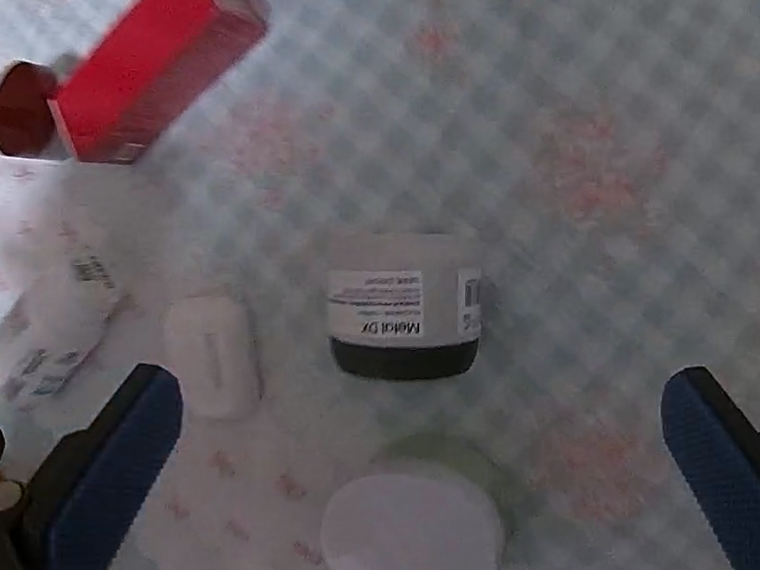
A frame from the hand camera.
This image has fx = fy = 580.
> Based on the photo, is the black-based jar too wide to grip with fingers that open to 10 centimeters? Format: JSON
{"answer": false}
> Across the image, toward the red box @ x=160, y=68, which way does the black-based jar need to go? Left or right? Format: JSON
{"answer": "left"}
> Considering only the image's vertical axis, to reach the red box @ x=160, y=68, which way does the black-based jar need to move? Format: JSON
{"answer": "up"}
